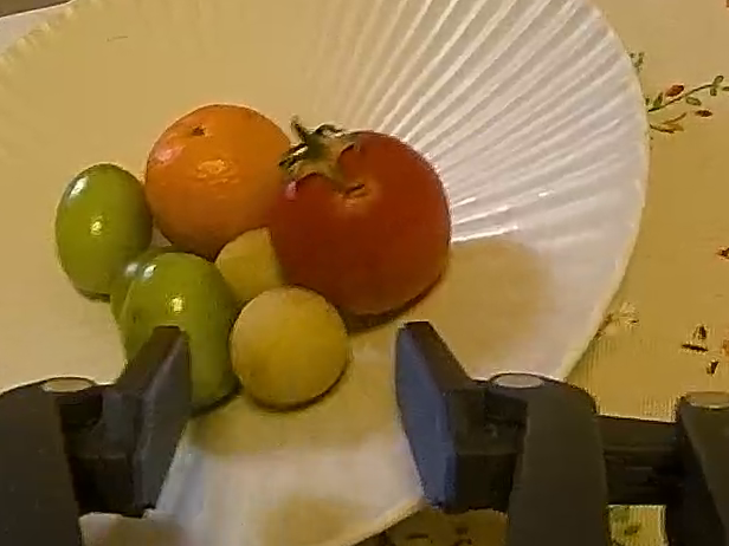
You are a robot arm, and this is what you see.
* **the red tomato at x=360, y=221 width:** 37 millimetres
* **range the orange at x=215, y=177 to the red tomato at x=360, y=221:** 51 millimetres
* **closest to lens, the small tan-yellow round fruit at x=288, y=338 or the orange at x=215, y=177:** the small tan-yellow round fruit
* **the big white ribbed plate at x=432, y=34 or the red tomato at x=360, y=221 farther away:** the big white ribbed plate
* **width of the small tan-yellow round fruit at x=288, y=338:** 24 millimetres
